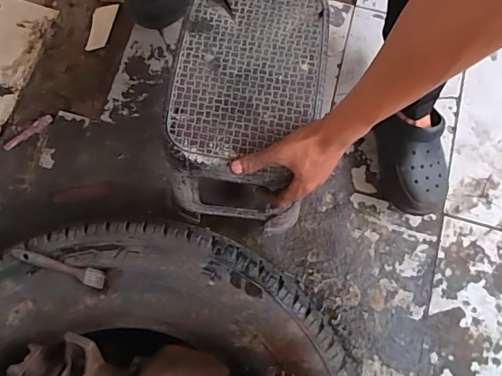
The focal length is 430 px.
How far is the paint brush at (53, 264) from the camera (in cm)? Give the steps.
Edges: (10, 254), (108, 280)
Actual size across the view ≈ 14.2 cm
Apparent size = √((108 − 10)² + (280 − 254)²) = 101 px
Depth = focal length × actual size ÷ apparent size = 430 × 14.2 ÷ 101 = 60.5 cm
